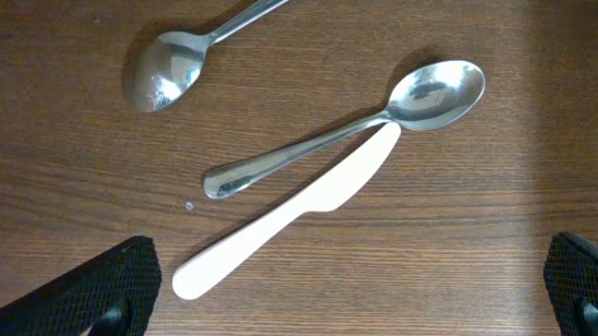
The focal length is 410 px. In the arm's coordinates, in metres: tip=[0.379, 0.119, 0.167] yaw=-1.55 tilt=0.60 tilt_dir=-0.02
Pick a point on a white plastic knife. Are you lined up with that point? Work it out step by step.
White plastic knife: at (291, 215)
Going straight down, the gripper lands at: (346, 201)
Error right in the picture ≈ -0.035 m
Error up in the picture ≈ -0.009 m
Picture right, in the arm's axes = (cos(yaw), sin(yaw)) = (cos(-1.55), sin(-1.55)) = (0.021, -1.000)
Picture up, in the arm's axes = (-sin(yaw), cos(yaw)) = (1.000, 0.021)
Move = error right · picture right + error up · picture up = -0.035 · (0.021, -1.000) + (-0.009) · (1.000, 0.021) = (-0.010, 0.035) m
New position = tip + move = (0.379, 0.119) + (-0.010, 0.035) = (0.369, 0.154) m
Length of the move = √((-0.010)² + 0.035²) = 0.036 m
Lined up (within 0.02 m)? 0.036 ≥ 0.02, so no
